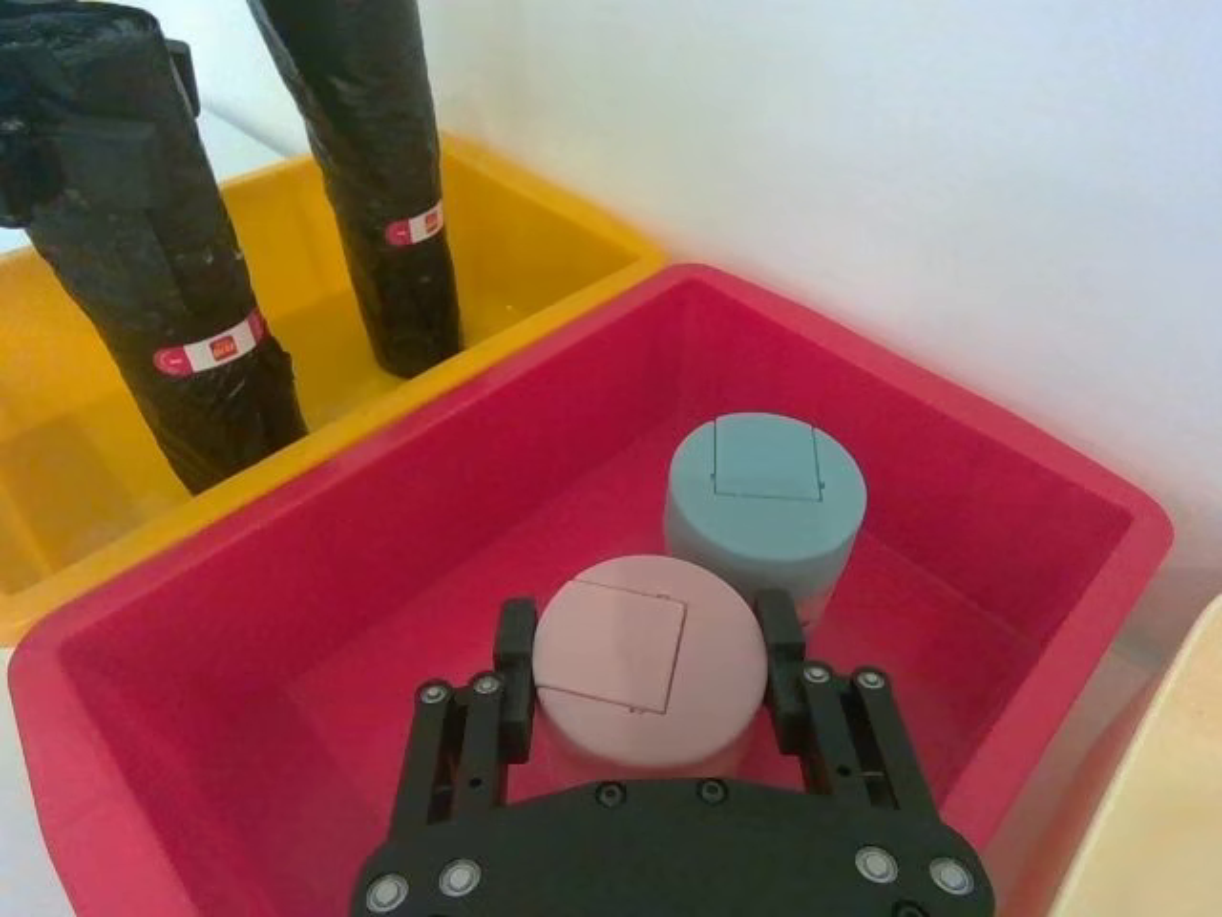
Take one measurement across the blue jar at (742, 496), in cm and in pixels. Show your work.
Physical size ≈ 4.8 cm
Edges: (671, 467), (853, 542)
Size in the image = sqrt((853 - 671)^2 + (542 - 467)^2) = 197 px
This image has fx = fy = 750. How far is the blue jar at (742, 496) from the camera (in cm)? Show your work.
Distance from the camera = focal length * physical size / size in the image = 750 * 4.8 / 197 = 18.3 cm
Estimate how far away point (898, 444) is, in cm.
24.5
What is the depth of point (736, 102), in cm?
25.9
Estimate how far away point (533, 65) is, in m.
0.319
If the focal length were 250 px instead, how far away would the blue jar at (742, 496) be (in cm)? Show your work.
Distance from the camera = focal length * physical size / size in the image = 250 * 4.8 / 197 = 6.1 cm
